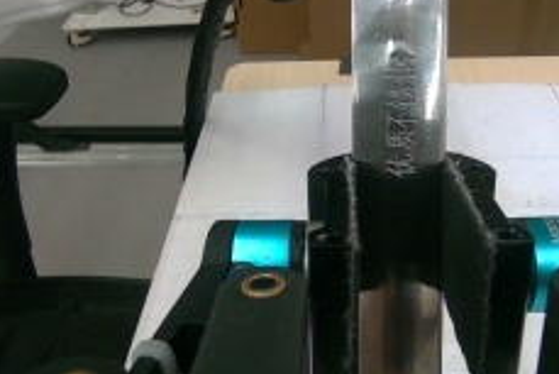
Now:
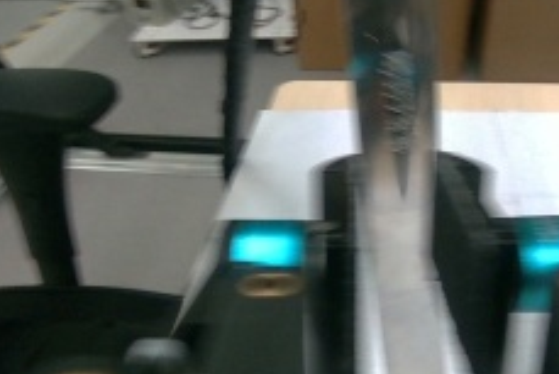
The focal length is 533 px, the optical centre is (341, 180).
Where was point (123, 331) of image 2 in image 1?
[89, 315]
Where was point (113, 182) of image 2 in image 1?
[53, 176]
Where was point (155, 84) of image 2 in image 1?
[89, 73]
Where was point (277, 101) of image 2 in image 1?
[226, 83]
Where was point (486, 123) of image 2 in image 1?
hidden
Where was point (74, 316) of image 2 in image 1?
[34, 306]
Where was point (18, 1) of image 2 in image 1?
out of view
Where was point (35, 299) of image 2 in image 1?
out of view
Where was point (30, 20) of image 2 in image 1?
out of view
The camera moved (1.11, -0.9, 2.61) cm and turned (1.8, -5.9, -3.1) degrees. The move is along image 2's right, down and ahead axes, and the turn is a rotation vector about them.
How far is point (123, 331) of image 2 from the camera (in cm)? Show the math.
Same point in image 1: (89, 315)
Lens distortion: small
With the camera's turn undone = (89, 315) rotated by (-1.8, 5.9, 3.1) degrees = (145, 315)
Disparity in x = 145 - 123 = 22 px
Pixels from centre = 145 - 341 = -196 px
Depth = (focal length * move right - pixels from centre * move ahead) / disparity = (533 * 1.11 - (-196) * 2.61) / 22 = (591.63 - (-511.56)) / 22 = 1103.19 / 22 = 50.1 cm
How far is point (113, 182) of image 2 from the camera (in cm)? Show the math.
Same point in image 1: (53, 176)
Lens distortion: small
With the camera's turn undone = (53, 176) rotated by (-1.8, 5.9, 3.1) degrees = (121, 179)
Disparity in x = 121 - 113 = 8 px, too small to triangulate
Estimated depth ~ 165.7 cm
